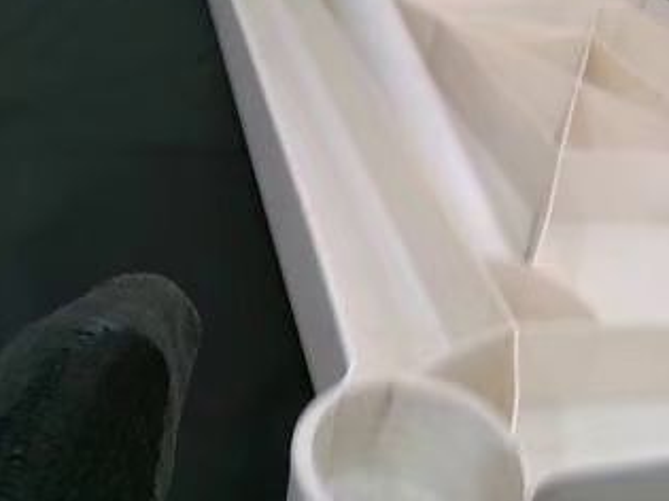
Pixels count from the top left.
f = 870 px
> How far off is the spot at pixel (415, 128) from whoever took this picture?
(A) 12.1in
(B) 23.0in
(A)
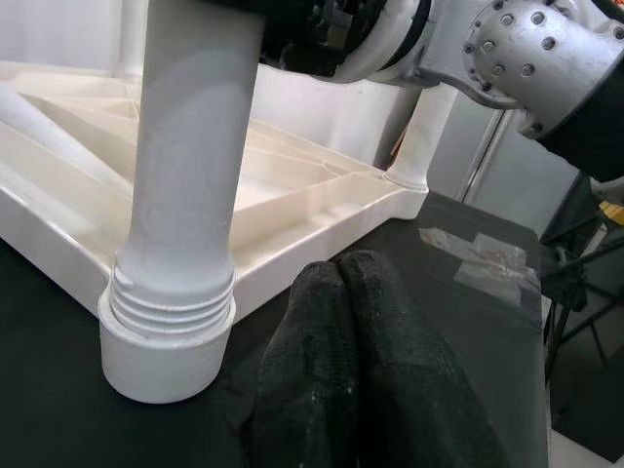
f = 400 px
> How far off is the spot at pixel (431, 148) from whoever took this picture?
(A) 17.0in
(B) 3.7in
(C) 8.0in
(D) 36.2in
(A)
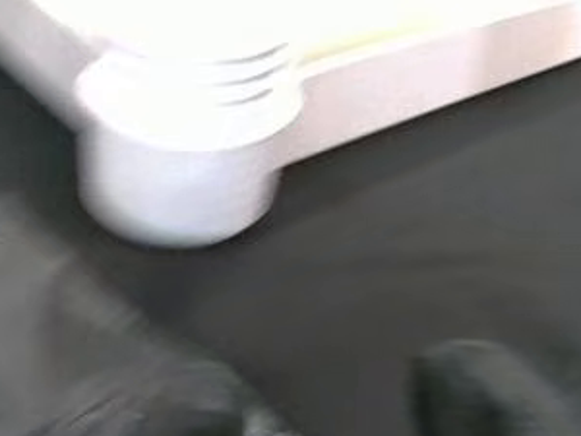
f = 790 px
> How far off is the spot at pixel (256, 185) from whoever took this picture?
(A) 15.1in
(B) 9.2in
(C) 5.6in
(B)
